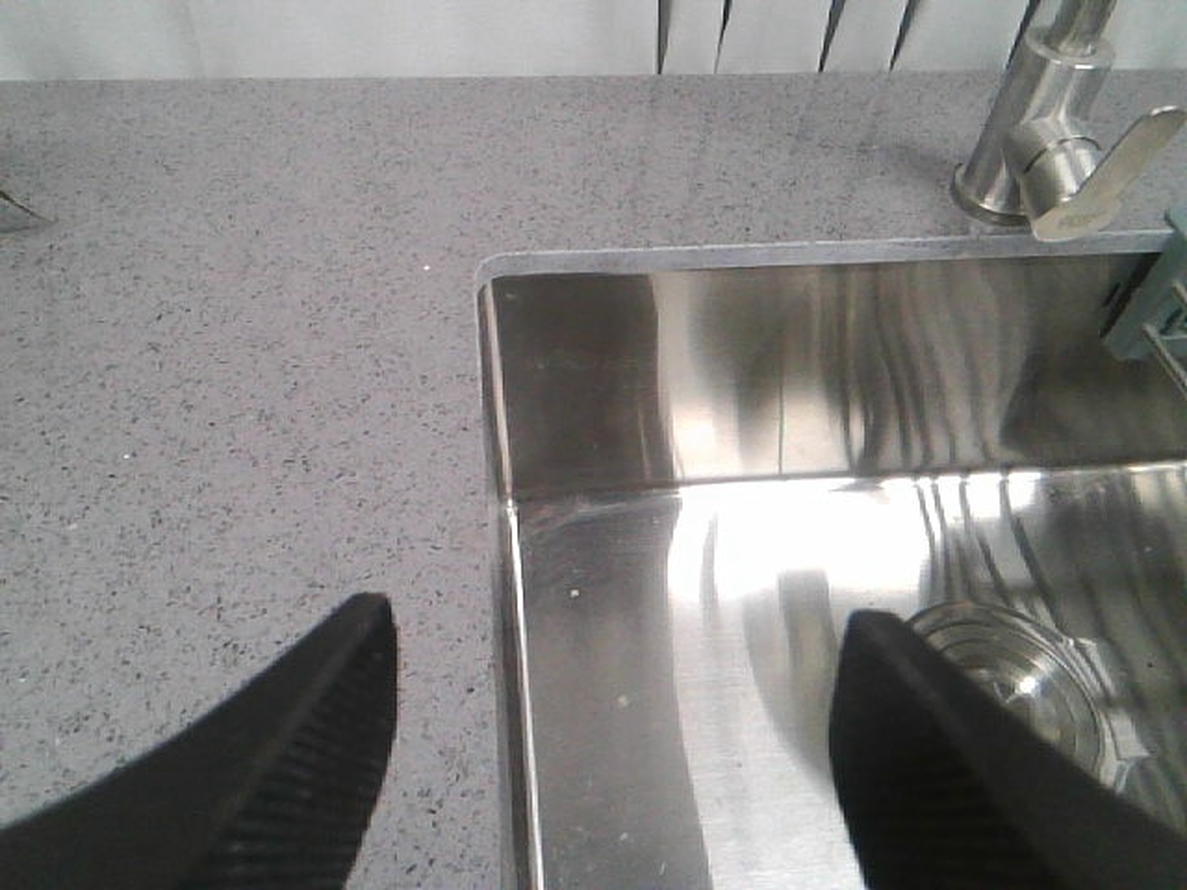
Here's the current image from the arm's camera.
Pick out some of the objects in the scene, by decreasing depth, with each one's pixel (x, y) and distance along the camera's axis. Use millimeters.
1. stainless steel sink: [700, 475]; 620 mm
2. metal faucet: [1037, 160]; 441 mm

